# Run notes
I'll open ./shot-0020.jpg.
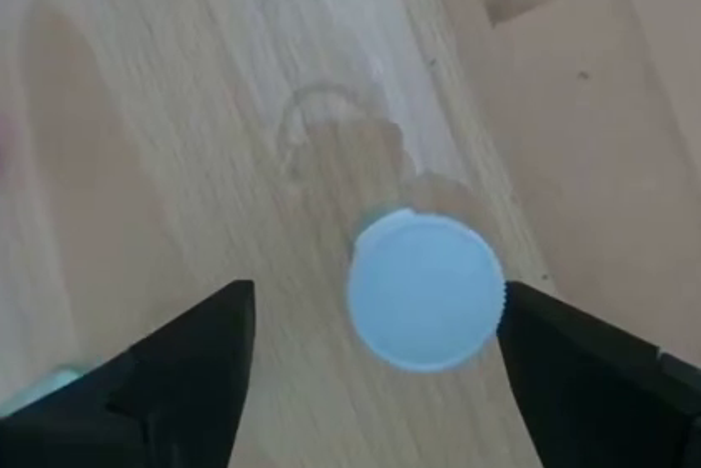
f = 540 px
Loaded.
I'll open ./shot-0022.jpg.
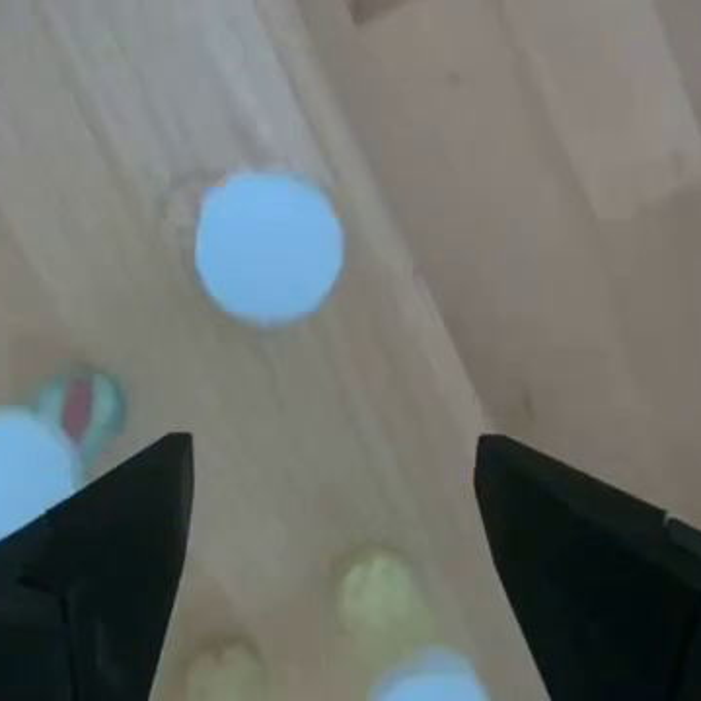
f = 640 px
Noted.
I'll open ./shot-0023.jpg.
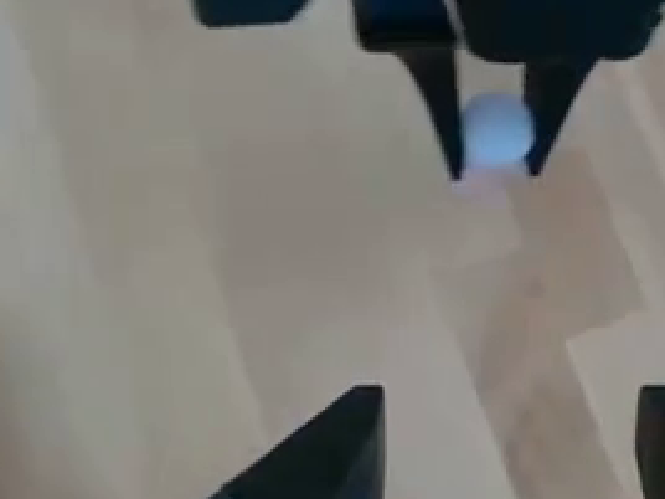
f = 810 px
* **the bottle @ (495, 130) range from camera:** 28 cm.
